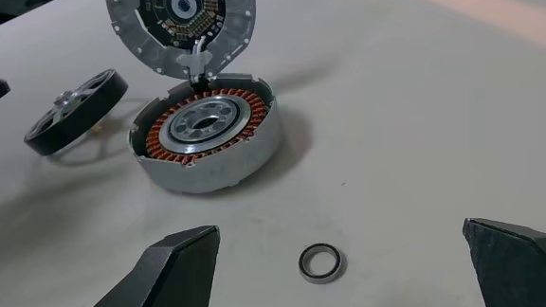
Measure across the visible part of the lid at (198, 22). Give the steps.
True size: about 9.0 cm
Edges: (112, 22), (254, 22)
Size in pixels = 254 - 112 = 142 px
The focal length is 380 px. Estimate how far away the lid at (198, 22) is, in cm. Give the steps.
Distance = focal length * true size / size in pixels = 380 * 9.0 / 142 = 24.1 cm
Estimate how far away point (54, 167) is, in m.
0.282
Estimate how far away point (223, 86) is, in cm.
26.6
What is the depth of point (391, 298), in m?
0.160
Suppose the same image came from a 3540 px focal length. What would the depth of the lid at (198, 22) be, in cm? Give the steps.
Distance = focal length * true size / size in pixels = 3540 * 9.0 / 142 = 224.4 cm
